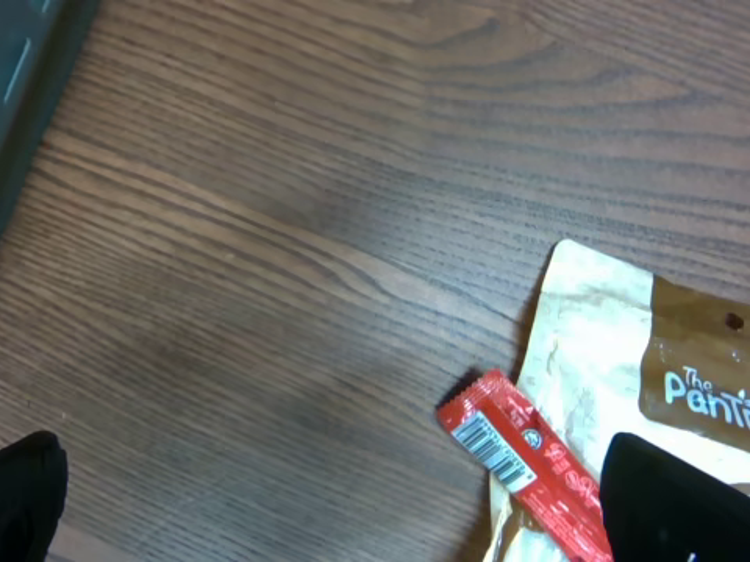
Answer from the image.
Asked to hand over the right-hand one of the two as seen in the picture, which would you give, the brown snack pouch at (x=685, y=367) or the red stick packet at (x=489, y=419)? Format: JSON

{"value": "the brown snack pouch"}

If I exchange the positions of the brown snack pouch and the red stick packet at (x=489, y=419), which way does the red stick packet at (x=489, y=419) travel in this photo, right or left? Format: JSON

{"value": "right"}

